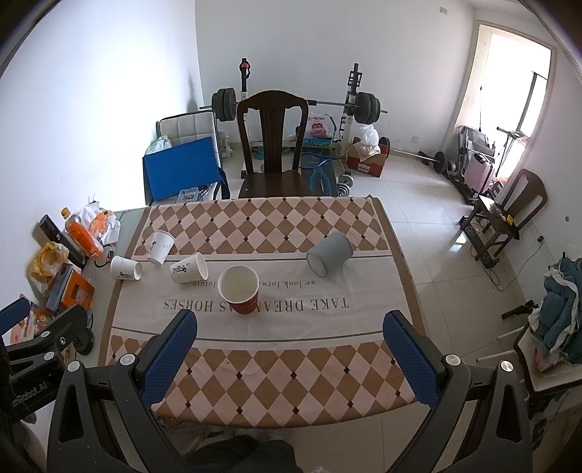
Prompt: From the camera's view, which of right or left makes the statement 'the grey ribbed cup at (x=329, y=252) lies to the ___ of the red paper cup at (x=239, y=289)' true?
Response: Right.

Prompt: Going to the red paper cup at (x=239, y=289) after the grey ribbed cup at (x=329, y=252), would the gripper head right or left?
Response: Left.

